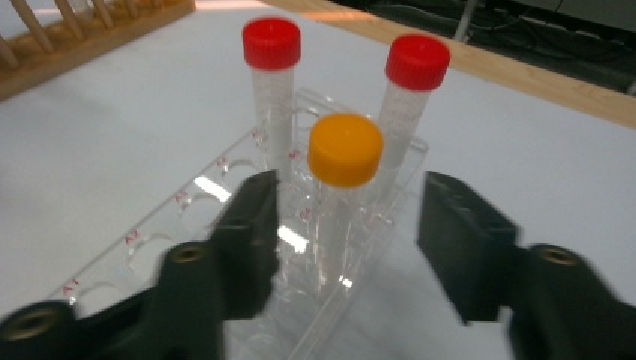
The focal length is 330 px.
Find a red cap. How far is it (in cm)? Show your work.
Location: (270, 33)
Opposite edges: (243, 43), (299, 43)
Apparent size = 299 - 243 = 56 px
Physical size ≈ 1.9 cm
Depth = focal length · physical size / apparent size = 330 · 1.9 / 56 = 11.2 cm
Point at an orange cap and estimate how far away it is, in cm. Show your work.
Location: (345, 138)
Opposite edges: (309, 150), (381, 150)
Apparent size = 381 - 309 = 72 px
Physical size ≈ 2.0 cm
Depth = focal length · physical size / apparent size = 330 · 2.0 / 72 = 9.2 cm
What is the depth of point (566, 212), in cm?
22.2
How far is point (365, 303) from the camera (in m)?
0.179
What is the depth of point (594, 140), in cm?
26.8
